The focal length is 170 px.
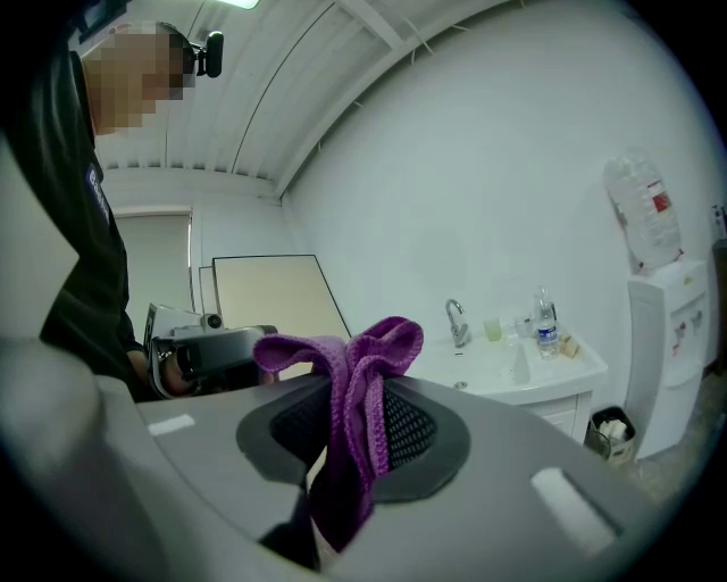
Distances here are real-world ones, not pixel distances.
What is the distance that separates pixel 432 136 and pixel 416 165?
0.219 metres

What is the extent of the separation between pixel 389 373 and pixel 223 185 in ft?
7.571

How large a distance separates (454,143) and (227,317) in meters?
1.757

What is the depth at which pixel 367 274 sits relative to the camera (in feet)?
4.135

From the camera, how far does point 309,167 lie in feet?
5.312

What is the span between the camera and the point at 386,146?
103.4 cm

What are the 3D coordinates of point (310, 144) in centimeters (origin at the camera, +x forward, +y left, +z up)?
(137.3, 49.9, 140.1)

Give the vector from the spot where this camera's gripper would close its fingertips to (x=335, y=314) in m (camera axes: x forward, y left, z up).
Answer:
(1.372, 0.218, -0.187)

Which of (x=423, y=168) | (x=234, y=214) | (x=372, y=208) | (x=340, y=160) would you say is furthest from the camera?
(x=234, y=214)

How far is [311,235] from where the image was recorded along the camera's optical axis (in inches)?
65.01

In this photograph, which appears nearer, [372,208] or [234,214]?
[372,208]

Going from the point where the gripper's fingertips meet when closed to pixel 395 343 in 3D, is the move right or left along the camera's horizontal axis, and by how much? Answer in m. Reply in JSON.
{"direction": "right", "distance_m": 0.027}

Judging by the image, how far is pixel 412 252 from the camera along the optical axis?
1.014 meters

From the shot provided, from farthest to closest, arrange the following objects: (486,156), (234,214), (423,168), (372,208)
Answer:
(234,214) > (372,208) > (423,168) > (486,156)

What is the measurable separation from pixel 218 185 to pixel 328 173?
1.227 m

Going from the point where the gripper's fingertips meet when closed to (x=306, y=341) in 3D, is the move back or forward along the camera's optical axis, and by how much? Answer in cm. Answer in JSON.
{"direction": "back", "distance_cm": 1.8}

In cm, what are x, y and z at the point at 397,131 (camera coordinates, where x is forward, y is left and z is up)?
(96.3, -25.4, 111.1)

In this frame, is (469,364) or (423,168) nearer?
(469,364)

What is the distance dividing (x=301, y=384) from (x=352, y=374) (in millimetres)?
27

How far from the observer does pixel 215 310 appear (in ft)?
3.497

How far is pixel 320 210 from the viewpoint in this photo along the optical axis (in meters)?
1.533

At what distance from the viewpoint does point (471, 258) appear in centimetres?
80.1

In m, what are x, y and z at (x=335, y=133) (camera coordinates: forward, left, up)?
(1.341, 0.251, 1.502)

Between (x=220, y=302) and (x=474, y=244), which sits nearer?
(x=474, y=244)

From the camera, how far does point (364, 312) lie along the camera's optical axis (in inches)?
52.04

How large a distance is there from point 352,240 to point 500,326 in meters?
1.123

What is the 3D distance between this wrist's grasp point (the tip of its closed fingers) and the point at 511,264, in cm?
94.6
